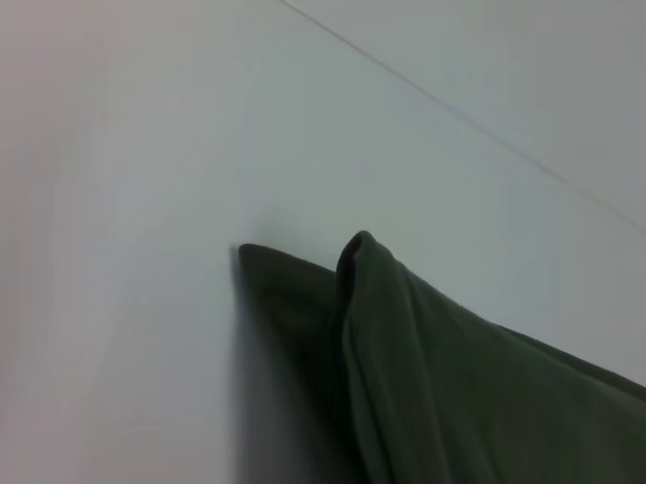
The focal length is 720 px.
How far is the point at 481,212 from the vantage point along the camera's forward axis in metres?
0.350

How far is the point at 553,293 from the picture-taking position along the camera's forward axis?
0.348 m

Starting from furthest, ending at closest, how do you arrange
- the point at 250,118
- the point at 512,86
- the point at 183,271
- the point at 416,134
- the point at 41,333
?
the point at 512,86 > the point at 416,134 > the point at 250,118 > the point at 183,271 > the point at 41,333

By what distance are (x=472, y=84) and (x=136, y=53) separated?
0.685ft

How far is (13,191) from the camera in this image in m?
0.212

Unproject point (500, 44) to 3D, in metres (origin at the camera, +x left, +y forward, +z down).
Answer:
(-0.111, 0.456, -0.124)

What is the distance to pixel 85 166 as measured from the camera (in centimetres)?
23.2

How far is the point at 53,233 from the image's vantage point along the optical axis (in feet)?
0.699

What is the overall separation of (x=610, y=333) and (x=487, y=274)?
7.8cm

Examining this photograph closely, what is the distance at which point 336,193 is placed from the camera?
296 mm

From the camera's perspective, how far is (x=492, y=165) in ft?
1.238

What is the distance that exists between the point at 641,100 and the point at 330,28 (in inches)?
11.75

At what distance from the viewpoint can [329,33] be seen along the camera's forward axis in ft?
1.158

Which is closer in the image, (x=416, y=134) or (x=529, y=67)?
(x=416, y=134)

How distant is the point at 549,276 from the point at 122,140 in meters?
0.216

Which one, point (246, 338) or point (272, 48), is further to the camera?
point (272, 48)

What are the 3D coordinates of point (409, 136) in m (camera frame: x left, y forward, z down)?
(-0.042, 0.348, -0.051)

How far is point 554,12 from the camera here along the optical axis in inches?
21.13

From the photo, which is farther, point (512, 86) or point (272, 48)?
point (512, 86)

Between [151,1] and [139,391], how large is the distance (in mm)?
165

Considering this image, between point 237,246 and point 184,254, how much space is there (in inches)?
0.86

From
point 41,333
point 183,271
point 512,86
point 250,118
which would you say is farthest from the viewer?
point 512,86

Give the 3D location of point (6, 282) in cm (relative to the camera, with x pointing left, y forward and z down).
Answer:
(8.7, 19.7, 1.1)
